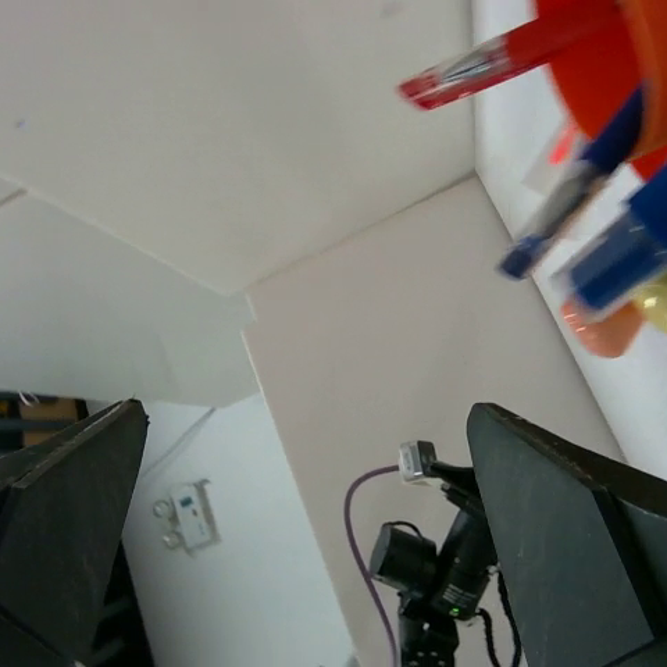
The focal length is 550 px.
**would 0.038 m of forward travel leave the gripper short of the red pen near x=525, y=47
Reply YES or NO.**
YES

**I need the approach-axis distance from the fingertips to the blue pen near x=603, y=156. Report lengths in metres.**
~0.037 m

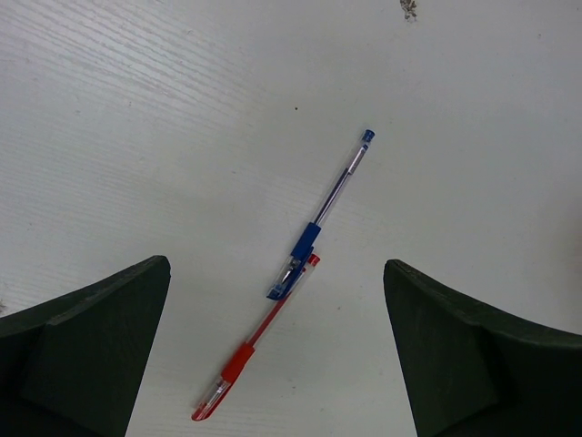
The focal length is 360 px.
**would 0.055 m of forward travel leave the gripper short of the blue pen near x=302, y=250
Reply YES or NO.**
YES

